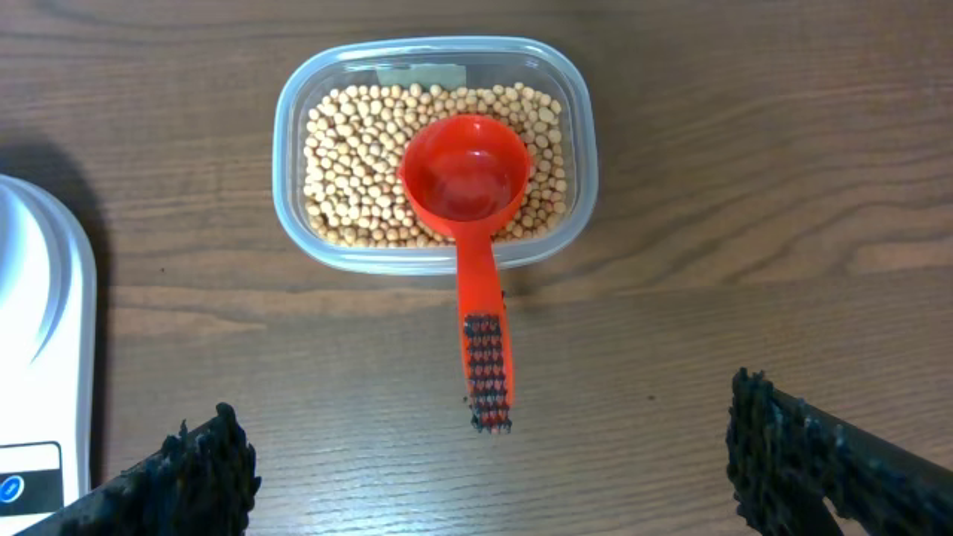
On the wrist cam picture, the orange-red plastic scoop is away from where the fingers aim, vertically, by ten millimetres up.
